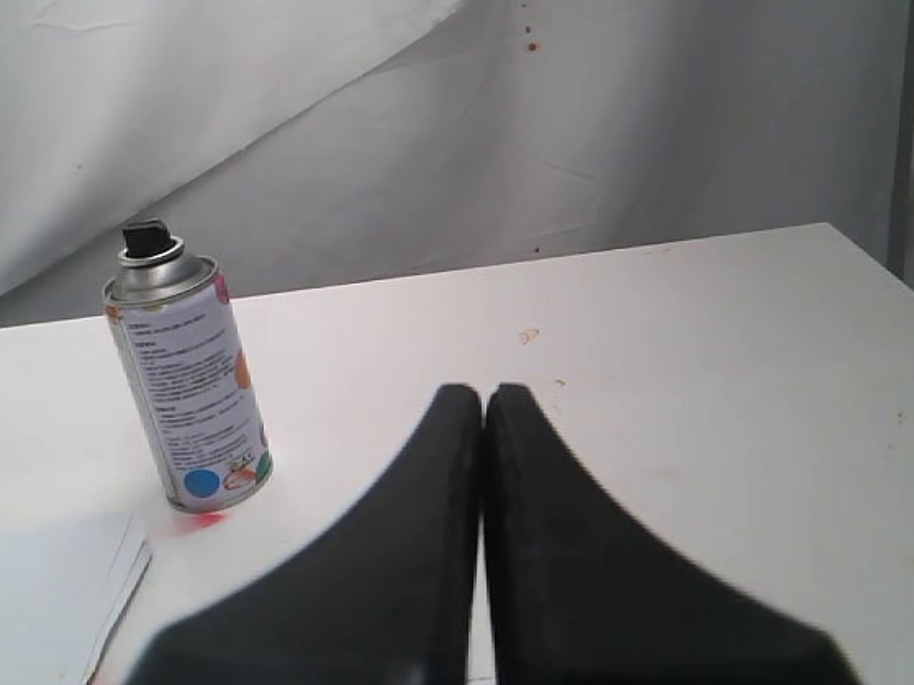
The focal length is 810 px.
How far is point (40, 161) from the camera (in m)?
0.904
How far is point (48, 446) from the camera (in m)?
0.532
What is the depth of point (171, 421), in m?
0.423
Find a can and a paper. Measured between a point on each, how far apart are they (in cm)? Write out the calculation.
Can: at (189, 374), depth ~ 41.6 cm
Paper: at (31, 605), depth ~ 39.8 cm
Offset in the image plane ~ 13.0 cm
Depth offset = 41.6 - 39.8 = 1.8 cm
Straight-line distance = sqrt(offset in the image plane**2 + depth offset**2) = sqrt(13.0**2 + 1.8**2) = 13.1 cm
